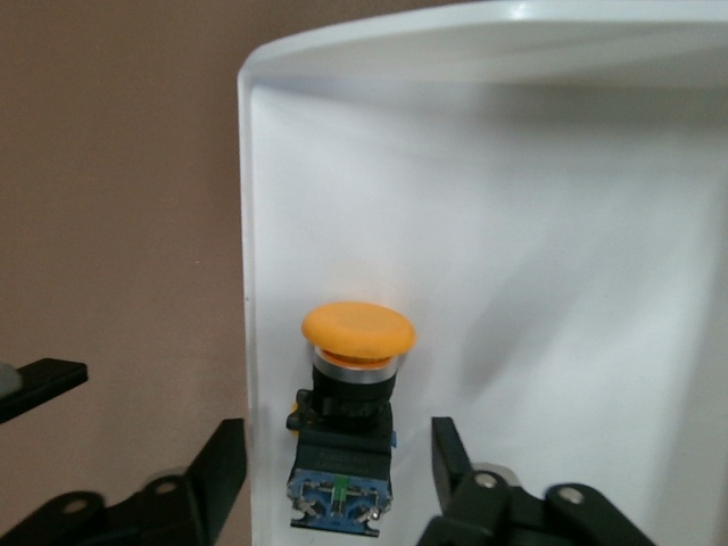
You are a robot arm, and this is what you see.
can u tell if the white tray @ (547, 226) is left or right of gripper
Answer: Right
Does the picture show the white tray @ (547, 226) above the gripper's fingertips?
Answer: Yes
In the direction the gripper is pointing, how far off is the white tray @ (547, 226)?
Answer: Around 0.9 centimetres
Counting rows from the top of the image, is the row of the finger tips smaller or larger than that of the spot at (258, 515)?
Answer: Smaller
